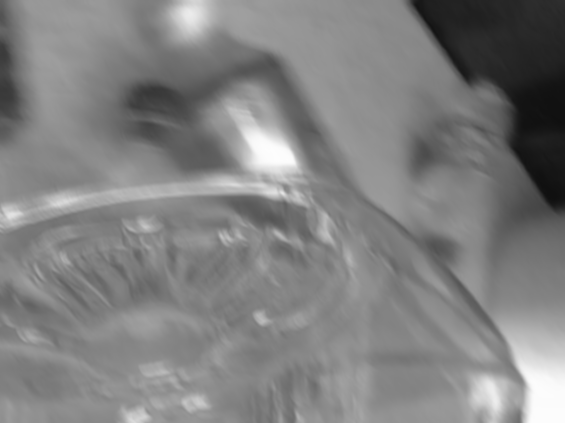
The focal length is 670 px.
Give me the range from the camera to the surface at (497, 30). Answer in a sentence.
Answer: I'd say 60.4 cm.
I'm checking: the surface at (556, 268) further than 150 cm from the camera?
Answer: No.
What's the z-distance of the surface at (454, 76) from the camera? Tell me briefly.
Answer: Approximately 63.3 cm.
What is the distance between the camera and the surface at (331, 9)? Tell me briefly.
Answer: About 48.4 cm.
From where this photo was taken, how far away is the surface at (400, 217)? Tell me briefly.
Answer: 51.0 cm, roughly.
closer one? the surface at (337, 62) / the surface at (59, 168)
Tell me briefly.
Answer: The surface at (59, 168), it seems.
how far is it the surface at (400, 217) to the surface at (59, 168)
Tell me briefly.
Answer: Close to 29.5 cm.
